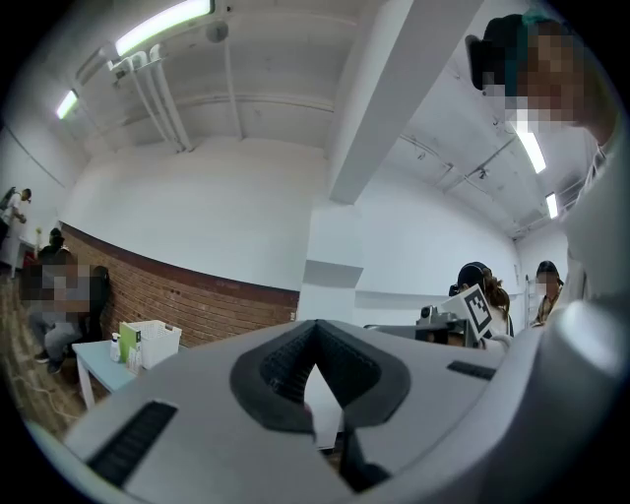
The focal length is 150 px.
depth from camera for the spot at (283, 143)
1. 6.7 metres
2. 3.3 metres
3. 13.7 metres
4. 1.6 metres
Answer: 4.
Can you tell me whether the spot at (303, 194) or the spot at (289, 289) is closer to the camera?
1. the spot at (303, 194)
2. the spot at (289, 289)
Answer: 2.
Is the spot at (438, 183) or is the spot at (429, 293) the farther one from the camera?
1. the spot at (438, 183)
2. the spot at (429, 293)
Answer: 1.
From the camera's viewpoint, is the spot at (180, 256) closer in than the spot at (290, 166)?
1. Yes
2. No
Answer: 1.
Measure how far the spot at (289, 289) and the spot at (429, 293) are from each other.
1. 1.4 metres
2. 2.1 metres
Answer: 1.
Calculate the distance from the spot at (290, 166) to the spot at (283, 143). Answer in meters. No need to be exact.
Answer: 0.5 metres.
